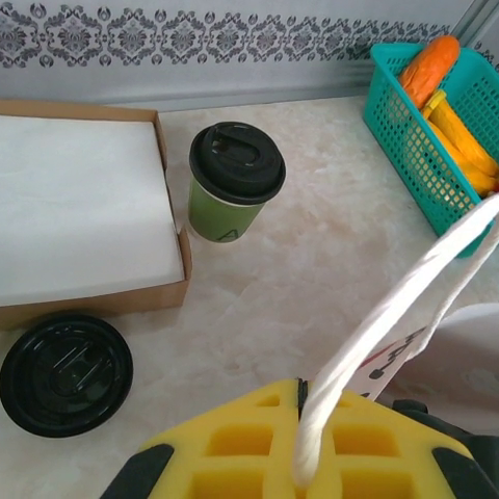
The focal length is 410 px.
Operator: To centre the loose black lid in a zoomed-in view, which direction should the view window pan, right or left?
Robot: left
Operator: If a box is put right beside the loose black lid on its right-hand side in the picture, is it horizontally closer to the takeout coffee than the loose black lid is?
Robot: yes
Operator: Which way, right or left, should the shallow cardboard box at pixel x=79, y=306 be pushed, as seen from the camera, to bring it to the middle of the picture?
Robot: right
